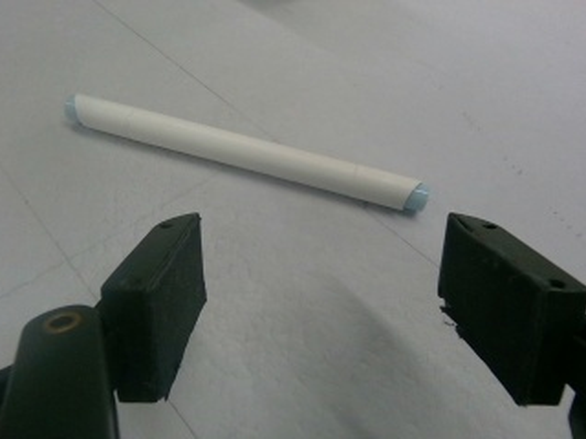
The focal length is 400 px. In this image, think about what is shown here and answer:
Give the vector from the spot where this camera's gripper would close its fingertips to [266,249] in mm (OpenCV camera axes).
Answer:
(-16, 4, 26)

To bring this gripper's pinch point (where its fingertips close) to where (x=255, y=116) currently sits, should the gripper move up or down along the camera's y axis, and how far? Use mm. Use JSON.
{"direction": "up", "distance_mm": 54}

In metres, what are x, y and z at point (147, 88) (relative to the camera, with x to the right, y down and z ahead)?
(-0.069, -0.062, 0.186)

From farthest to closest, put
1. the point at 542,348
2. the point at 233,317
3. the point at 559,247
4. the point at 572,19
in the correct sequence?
1. the point at 572,19
2. the point at 559,247
3. the point at 233,317
4. the point at 542,348

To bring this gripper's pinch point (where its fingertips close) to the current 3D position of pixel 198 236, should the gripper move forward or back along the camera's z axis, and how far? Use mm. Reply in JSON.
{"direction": "back", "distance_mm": 19}

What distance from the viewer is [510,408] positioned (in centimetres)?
11.5

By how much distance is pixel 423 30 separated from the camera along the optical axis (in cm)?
24.8

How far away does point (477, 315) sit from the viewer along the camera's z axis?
0.085m

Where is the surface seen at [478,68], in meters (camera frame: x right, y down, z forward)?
(0.106, -0.086, 0.226)

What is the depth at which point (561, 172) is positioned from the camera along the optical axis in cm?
18.0

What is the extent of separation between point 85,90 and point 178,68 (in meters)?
0.045

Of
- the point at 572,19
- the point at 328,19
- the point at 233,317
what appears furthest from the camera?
the point at 572,19

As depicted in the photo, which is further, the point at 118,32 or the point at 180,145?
the point at 118,32

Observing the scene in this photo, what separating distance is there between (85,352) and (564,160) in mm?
208

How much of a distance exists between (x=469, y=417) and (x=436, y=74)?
175 millimetres

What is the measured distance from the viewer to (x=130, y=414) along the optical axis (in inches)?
4.09

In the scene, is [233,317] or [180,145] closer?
[233,317]

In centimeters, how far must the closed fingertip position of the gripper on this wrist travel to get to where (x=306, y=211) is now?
4.0

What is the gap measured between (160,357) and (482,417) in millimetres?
94

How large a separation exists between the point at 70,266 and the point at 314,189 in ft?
0.296

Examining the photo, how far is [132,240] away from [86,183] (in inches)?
1.31

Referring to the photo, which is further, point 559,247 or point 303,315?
point 559,247

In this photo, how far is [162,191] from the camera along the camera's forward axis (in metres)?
0.150

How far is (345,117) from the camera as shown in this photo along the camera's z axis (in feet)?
0.615

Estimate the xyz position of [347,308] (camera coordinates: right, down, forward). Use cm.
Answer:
(1.7, 2.9, 12.9)

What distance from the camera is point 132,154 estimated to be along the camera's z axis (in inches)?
6.29

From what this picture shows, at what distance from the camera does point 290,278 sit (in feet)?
0.436
